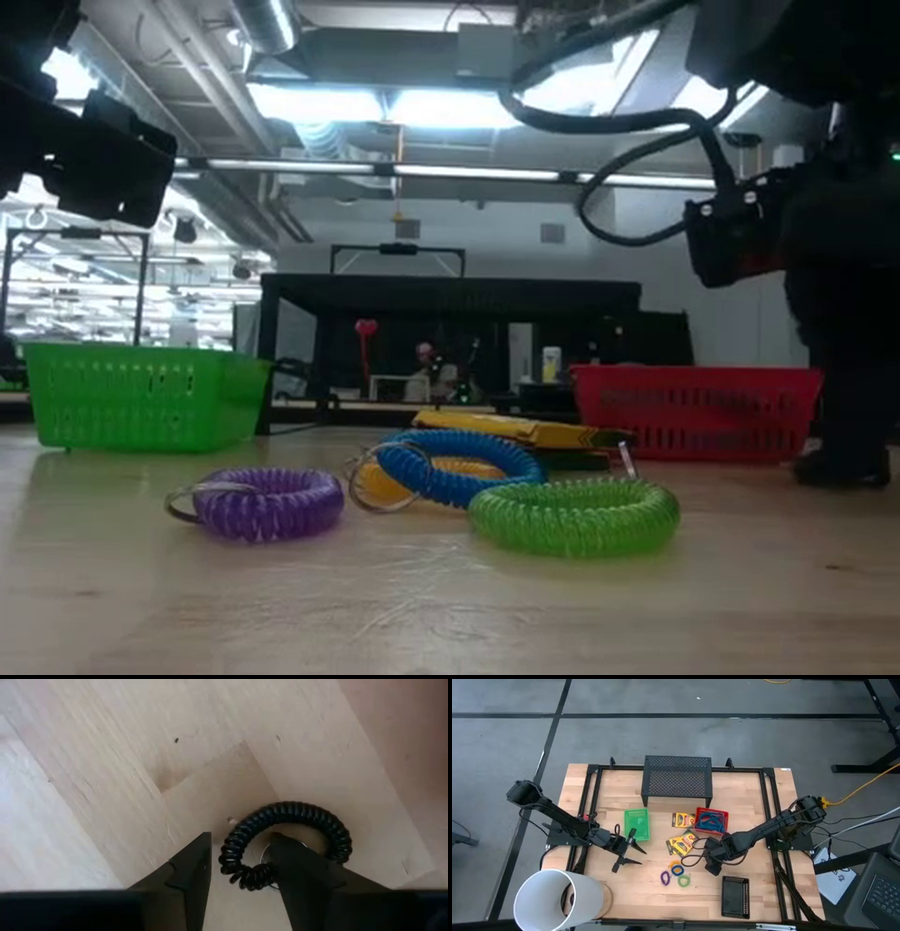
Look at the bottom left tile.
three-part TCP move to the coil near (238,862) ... Left: 0.3 cm, down: 0.6 cm, back: 0.7 cm
